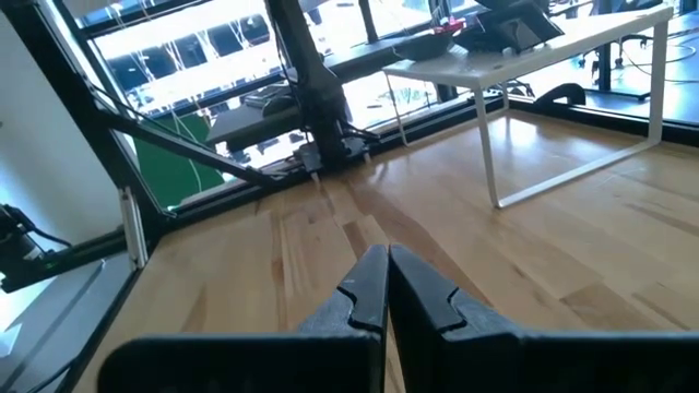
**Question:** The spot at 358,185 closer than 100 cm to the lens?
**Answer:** yes

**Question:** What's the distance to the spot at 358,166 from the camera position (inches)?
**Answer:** 26.8 in

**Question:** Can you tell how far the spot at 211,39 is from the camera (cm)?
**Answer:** 333.4 cm

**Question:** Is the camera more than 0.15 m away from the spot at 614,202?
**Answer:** yes

